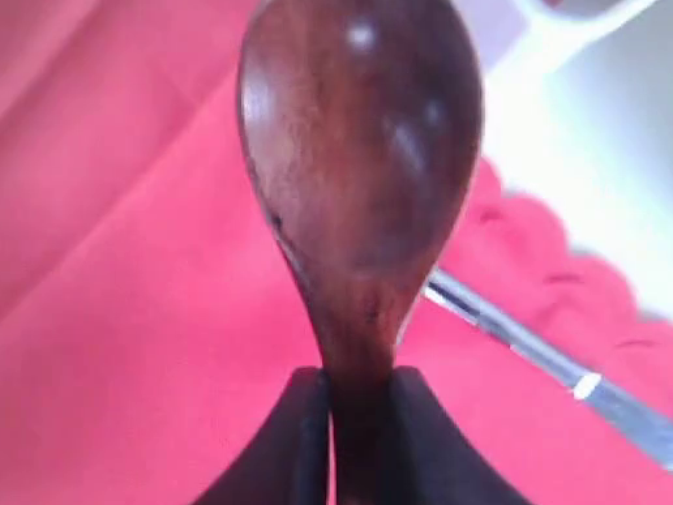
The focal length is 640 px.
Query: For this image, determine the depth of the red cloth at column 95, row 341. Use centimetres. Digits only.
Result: 26.1
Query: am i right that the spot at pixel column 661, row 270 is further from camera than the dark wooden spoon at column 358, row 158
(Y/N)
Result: Y
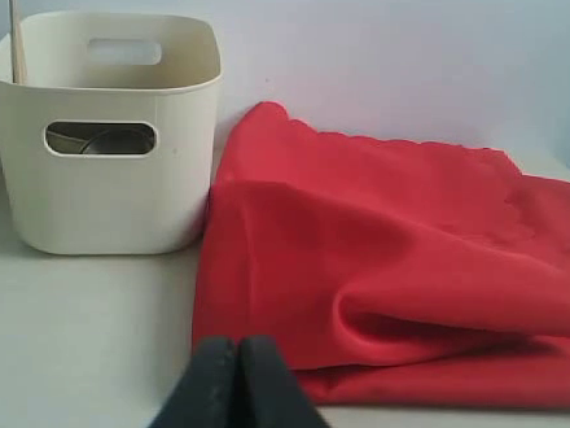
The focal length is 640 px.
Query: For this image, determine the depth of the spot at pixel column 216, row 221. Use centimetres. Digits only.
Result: 48.6
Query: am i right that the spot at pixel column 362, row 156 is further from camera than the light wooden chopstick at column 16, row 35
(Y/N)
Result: Y
